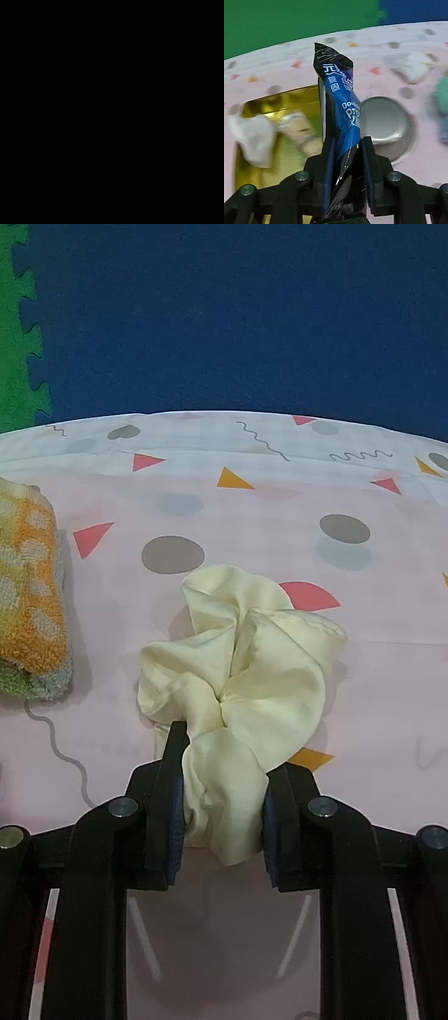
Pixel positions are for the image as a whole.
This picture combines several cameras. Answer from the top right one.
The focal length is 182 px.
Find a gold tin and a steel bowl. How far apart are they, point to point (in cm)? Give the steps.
Gold tin: pixel (247, 172), depth ≈ 24.8 cm
Steel bowl: pixel (384, 122), depth ≈ 26.5 cm
Difference in the image plane ≈ 24.0 cm
Depth difference = 26.5 - 24.8 = 1.7 cm
Straight-line distance = √(difference in the image plane² + depth difference²) = √(24.0² + 1.7²) = 24.1 cm
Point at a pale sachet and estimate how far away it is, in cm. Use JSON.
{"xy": [302, 130], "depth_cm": 28.9}
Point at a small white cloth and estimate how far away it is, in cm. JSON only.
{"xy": [411, 65], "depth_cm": 36.1}
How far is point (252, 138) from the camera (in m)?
0.252
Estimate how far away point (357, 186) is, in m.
0.103
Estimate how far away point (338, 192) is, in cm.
9.6
